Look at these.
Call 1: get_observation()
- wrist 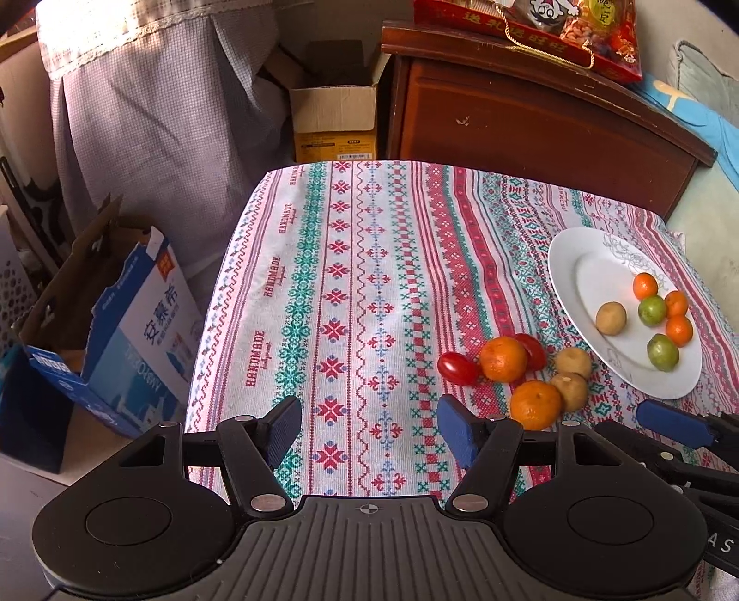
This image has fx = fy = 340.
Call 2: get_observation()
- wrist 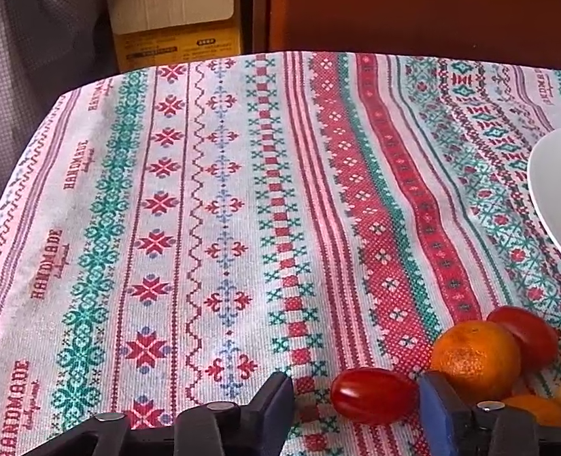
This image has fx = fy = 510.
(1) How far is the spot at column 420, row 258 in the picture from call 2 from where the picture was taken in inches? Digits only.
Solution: 8.6
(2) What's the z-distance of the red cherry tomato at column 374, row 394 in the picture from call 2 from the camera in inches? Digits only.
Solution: 6.1
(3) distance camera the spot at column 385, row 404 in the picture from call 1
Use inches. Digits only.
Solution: 8.0
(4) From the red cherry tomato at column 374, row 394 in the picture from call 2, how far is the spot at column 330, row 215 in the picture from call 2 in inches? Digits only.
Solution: 4.0
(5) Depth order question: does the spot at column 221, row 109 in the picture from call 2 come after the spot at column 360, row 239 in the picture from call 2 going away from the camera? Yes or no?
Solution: yes
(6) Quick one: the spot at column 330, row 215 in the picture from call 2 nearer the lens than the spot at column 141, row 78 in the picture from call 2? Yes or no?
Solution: yes
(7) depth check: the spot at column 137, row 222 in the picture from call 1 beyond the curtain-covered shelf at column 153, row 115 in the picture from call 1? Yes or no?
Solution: yes
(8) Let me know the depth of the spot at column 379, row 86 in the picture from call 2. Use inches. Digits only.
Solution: 12.7
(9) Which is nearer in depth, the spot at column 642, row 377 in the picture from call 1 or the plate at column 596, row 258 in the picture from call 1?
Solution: spot at column 642, row 377 in the picture from call 1
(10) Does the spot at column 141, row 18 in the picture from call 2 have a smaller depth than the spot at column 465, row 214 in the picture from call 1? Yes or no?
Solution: no
